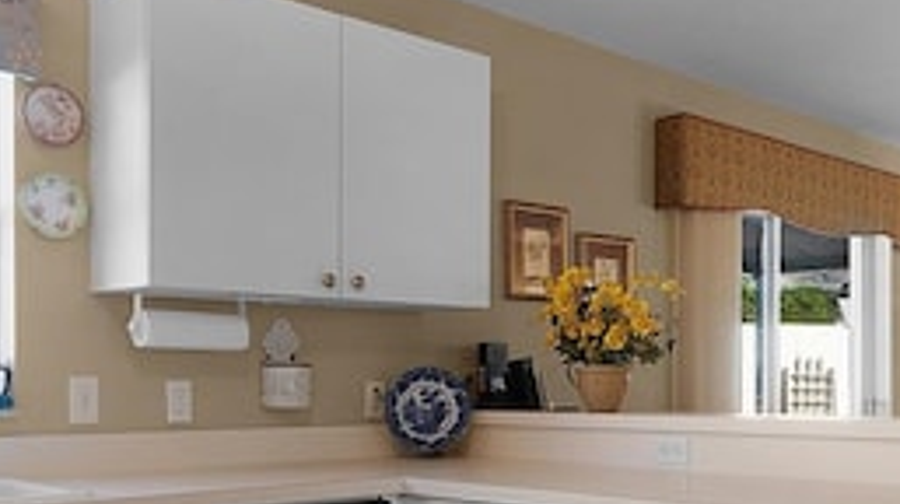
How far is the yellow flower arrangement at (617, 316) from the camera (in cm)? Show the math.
Opposite edges: (544, 316), (672, 316)
Physical span ≈ 35.6 cm
Apparent span = 672 - 544 = 128 px
Focal length ≈ 1140 px
Depth = focal length · physical span / apparent span = 1140 · 35.6 / 128 = 317.1 cm
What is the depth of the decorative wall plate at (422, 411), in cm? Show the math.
Opposite edges: (382, 410), (473, 410)
Physical span ≈ 25.5 cm
Apparent span = 473 - 382 = 91 px
Depth = focal length · physical span / apparent span = 1140 · 25.5 / 91 = 319.5 cm
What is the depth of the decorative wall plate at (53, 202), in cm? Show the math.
Opposite edges: (17, 206), (88, 206)
Physical span ≈ 16.7 cm
Apparent span = 88 - 17 = 71 px
Depth = focal length · physical span / apparent span = 1140 · 16.7 / 71 = 268.1 cm
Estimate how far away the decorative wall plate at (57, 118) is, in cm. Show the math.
Opposite edges: (53, 82), (53, 149)
Physical span ≈ 15.8 cm
Apparent span = 149 - 82 = 67 px
Depth = focal length · physical span / apparent span = 1140 · 15.8 / 67 = 268.8 cm
